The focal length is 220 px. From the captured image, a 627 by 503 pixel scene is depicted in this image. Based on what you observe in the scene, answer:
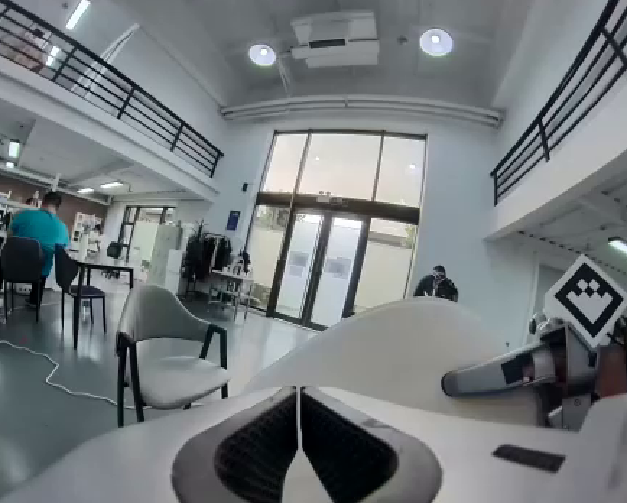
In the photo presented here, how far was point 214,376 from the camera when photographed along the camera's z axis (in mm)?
814

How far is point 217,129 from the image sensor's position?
4.91 meters

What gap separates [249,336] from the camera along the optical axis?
2823mm

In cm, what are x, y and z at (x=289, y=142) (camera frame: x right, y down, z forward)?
(-53.8, -263.2, 505.8)

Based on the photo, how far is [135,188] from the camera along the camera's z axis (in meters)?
4.85

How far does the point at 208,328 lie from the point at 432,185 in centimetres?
432.1

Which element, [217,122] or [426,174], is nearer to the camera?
[426,174]

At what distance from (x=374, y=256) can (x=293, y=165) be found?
270.3cm

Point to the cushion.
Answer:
(412, 347)

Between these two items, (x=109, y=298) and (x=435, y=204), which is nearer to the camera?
(x=109, y=298)

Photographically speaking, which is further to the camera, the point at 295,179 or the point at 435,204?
the point at 295,179

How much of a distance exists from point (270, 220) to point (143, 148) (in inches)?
112.01

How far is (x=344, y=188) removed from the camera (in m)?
4.48

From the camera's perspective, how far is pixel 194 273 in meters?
3.96

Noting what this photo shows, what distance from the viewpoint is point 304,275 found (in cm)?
436.9

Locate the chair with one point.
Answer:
(169,354)

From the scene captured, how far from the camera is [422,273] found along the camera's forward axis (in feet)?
11.84

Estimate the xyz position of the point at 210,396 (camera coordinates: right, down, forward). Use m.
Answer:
(-0.709, 0.992, 1.204)

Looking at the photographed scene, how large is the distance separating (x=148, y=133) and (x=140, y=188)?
2.28 meters
